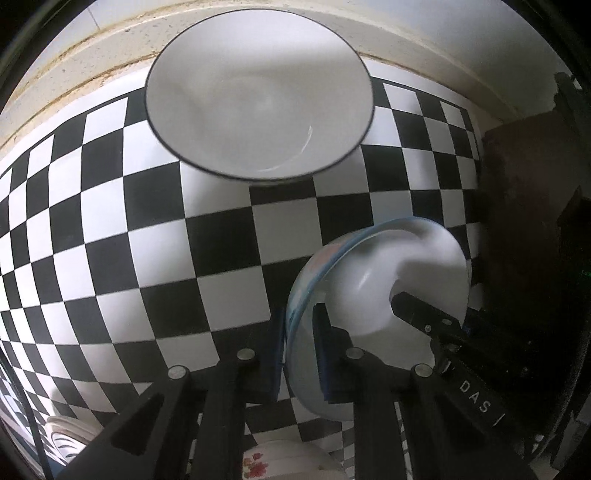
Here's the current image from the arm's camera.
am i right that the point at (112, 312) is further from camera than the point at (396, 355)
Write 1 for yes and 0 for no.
0
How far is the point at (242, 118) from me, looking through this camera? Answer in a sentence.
I'd estimate 5.4 inches.
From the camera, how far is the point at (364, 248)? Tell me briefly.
About 6.0 inches.
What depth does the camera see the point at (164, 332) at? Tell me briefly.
Roughly 5.2 inches from the viewpoint.
